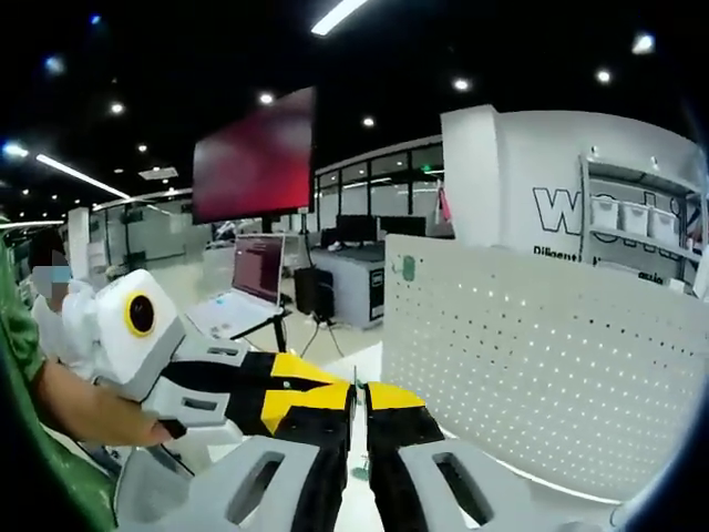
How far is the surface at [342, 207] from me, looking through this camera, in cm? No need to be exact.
The camera is 519cm from the surface at [342, 207].
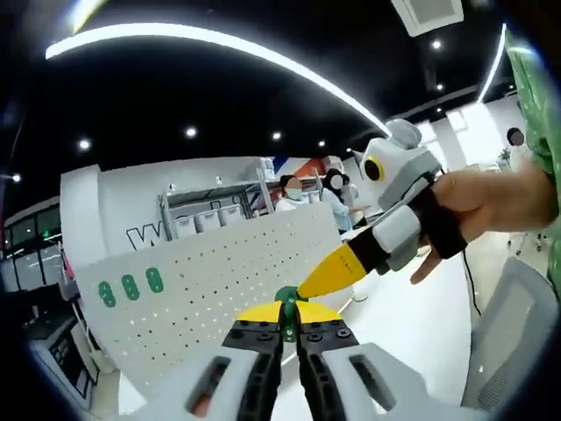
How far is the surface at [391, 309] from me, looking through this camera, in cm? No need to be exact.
The camera is 43cm from the surface at [391, 309].
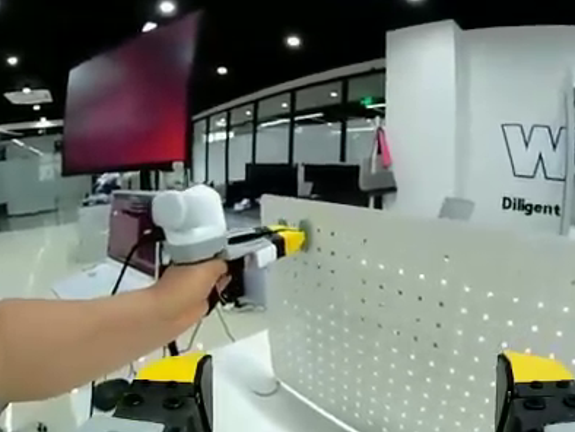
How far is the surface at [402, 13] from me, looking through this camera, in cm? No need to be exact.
The camera is 268cm from the surface at [402, 13].
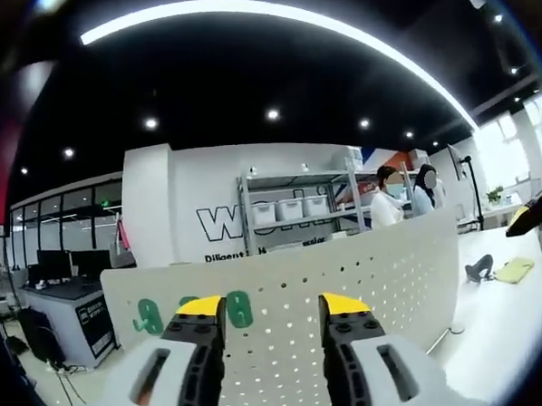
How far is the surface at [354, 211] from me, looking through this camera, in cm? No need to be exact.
The camera is 239cm from the surface at [354, 211].
